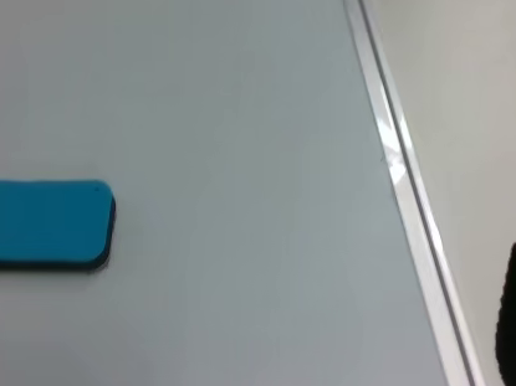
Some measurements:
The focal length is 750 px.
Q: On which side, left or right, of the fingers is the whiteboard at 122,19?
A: Left
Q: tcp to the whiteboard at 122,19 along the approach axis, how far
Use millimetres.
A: 378 millimeters
